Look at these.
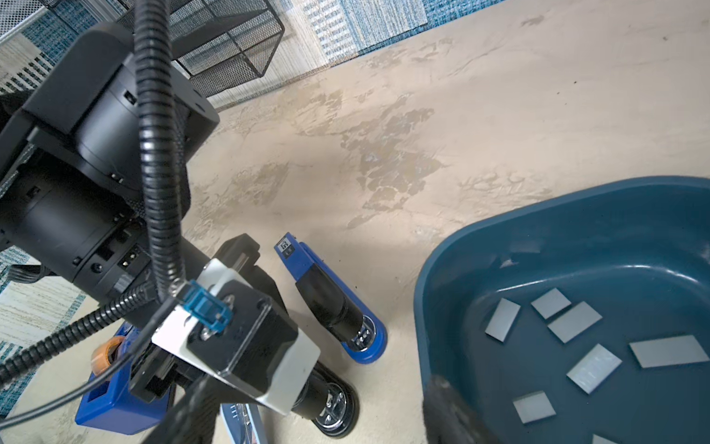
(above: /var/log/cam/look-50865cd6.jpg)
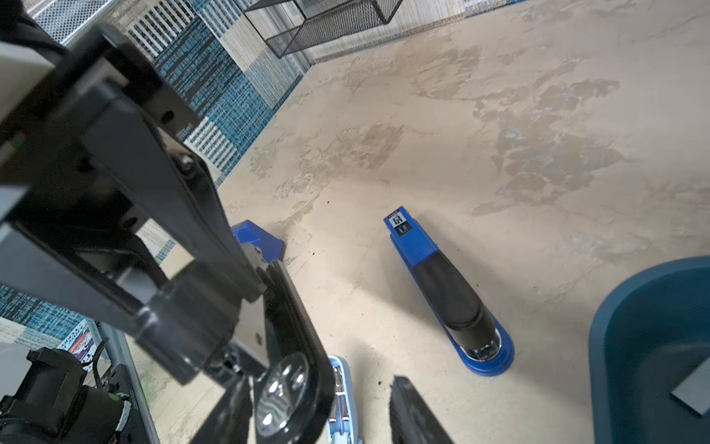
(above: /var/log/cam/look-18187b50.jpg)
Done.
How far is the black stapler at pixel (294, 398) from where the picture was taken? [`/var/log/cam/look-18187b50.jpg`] About 4.2 inches.
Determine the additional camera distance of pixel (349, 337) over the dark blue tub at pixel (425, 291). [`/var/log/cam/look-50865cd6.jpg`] About 1.3 inches.
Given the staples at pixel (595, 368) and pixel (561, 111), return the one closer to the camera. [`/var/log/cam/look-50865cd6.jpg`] The staples at pixel (595, 368).
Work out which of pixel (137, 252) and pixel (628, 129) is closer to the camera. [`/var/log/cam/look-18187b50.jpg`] Pixel (137, 252).
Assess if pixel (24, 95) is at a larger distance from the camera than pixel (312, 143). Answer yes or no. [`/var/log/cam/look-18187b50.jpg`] No.
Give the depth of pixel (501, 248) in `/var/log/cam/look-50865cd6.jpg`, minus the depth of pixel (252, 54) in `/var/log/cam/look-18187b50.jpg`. -21.2 inches.
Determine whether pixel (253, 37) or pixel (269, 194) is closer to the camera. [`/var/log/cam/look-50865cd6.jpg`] Pixel (269, 194).
